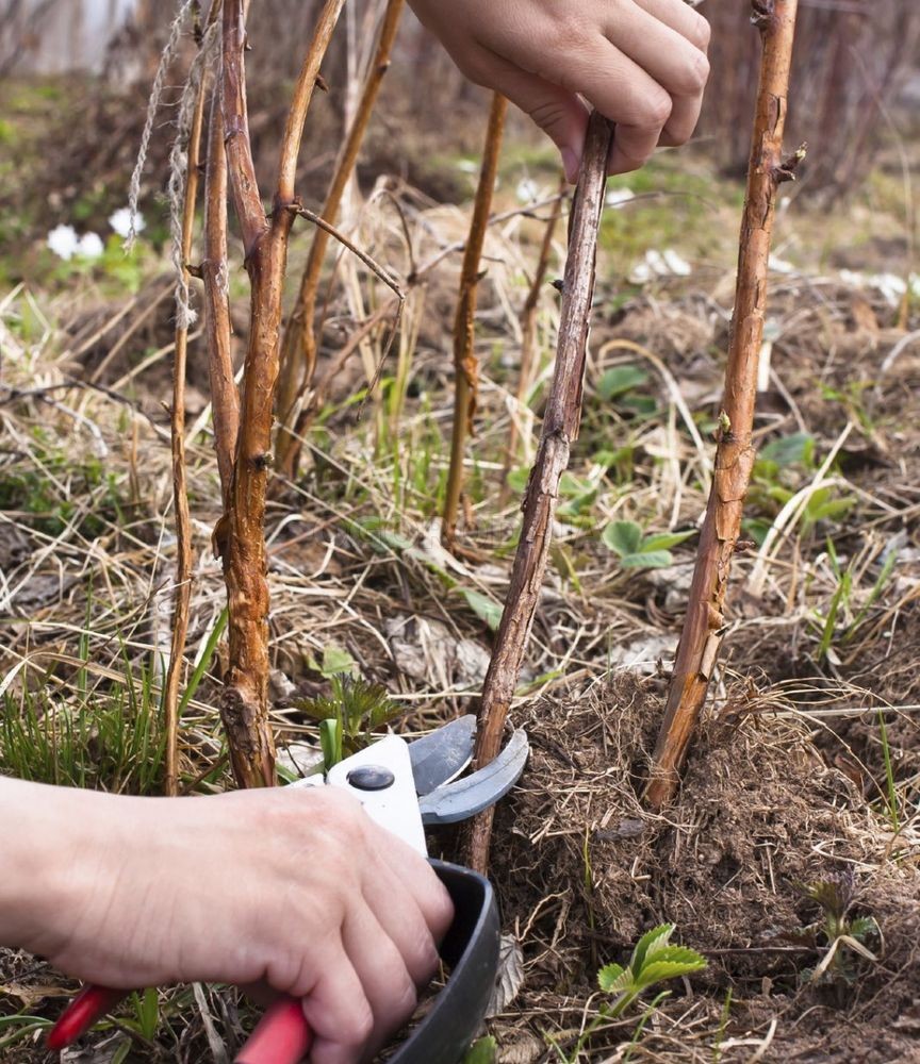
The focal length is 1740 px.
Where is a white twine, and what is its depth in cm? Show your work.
Location: (182, 176)
Endpoints: (176, 325), (214, 22)
Span in pixels = sqrt((214 - 176)**2 + (325 - 22)**2) = 305 px
Physical span ~ 12.5 cm
Distance = focal length * physical span / span in pixels = 1740 * 12.5 / 305 = 71.3 cm
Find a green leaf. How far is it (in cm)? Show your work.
Location: (667, 970)
Endpoints: (636, 979), (705, 961)
Span in pixels = sqrt((705 - 636)**2 + (979 - 961)**2) = 71 px
Physical span ~ 2.6 cm
Distance = focal length * physical span / span in pixels = 1740 * 2.6 / 71 = 63.7 cm
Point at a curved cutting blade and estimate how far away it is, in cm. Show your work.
Location: (477, 785)
Endpoints: (423, 823), (529, 749)
Span in pixels = sqrt((529 - 423)**2 + (823 - 749)**2) = 129 px
Physical span ~ 5.0 cm
Distance = focal length * physical span / span in pixels = 1740 * 5.0 / 129 = 67.4 cm
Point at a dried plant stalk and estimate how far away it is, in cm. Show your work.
Location: (543, 474)
Endpoints: (474, 867), (607, 122)
Span in pixels = sqrt((607 - 474)**2 + (867 - 122)**2) = 757 px
Physical span ~ 30.4 cm
Distance = focal length * physical span / span in pixels = 1740 * 30.4 / 757 = 69.9 cm
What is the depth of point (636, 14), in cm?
66.8
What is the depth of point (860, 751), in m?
0.790
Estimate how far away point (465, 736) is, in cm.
70.2
